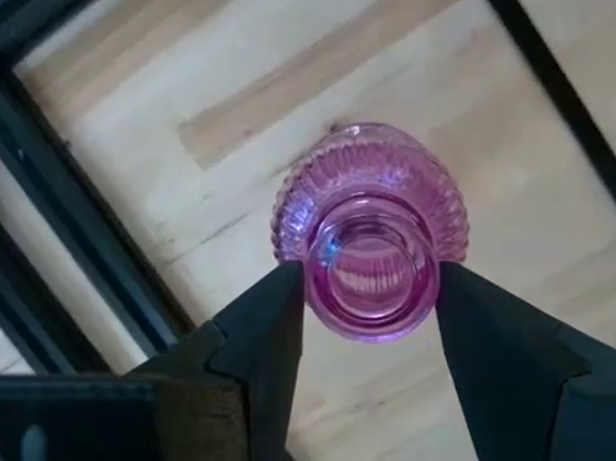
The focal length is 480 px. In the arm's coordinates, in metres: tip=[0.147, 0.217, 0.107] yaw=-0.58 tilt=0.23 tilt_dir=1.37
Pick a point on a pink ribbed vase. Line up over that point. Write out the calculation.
Pink ribbed vase: at (372, 232)
Where the gripper would land: (377, 283)
Offset right in the picture ≈ -0.002 m
Offset up in the picture ≈ 0.014 m
Picture right, in the arm's axes = (cos(yaw), sin(yaw)) = (cos(-0.58), sin(-0.58)) = (0.836, -0.548)
Picture up, in the arm's axes = (-sin(yaw), cos(yaw)) = (0.548, 0.836)
Move = offset right × picture right + offset up × picture up = -0.002 × (0.836, -0.548) + 0.014 × (0.548, 0.836) = (0.006, 0.013) m
Target = tip + move = (0.147, 0.217) + (0.006, 0.013) = (0.153, 0.230) m
Length of the move = √(0.006² + 0.013²) = 0.014 m
Already lined up (within 0.02 m)? 0.014 < 0.02, so yes
